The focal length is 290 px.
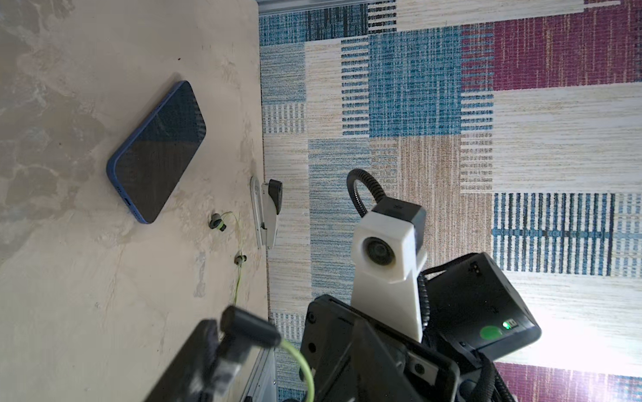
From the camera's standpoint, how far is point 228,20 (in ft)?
1.382

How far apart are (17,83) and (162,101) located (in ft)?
0.431

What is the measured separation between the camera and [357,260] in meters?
0.197

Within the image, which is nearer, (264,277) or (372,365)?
(372,365)

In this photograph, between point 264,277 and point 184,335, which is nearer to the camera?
point 184,335

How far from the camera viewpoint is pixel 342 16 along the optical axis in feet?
1.956

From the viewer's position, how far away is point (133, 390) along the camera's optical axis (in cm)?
25.1

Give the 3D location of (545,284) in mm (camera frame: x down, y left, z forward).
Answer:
(151, -442, 650)

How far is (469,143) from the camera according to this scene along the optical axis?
61.8 centimetres

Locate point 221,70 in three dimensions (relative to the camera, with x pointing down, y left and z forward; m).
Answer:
(-0.179, 0.148, 0.400)

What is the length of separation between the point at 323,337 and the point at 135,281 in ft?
0.546

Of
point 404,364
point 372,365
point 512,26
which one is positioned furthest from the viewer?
point 512,26

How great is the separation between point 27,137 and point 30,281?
7.9cm

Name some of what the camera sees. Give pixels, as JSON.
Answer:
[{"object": "stubby black plug", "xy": [249, 325]}]

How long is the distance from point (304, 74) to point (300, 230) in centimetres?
33.3

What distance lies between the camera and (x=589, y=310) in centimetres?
65.1

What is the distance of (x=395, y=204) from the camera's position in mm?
209

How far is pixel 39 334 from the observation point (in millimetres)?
166
